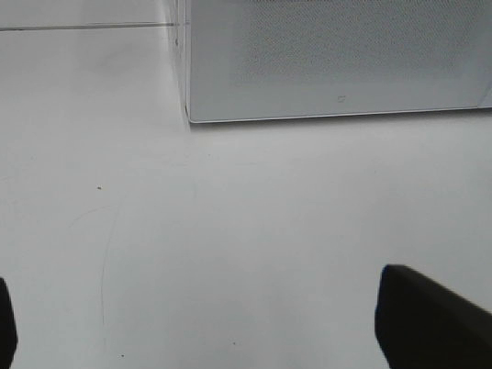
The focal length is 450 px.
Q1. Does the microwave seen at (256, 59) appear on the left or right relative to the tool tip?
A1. Right

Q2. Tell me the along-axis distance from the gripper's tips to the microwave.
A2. About 38.9 centimetres

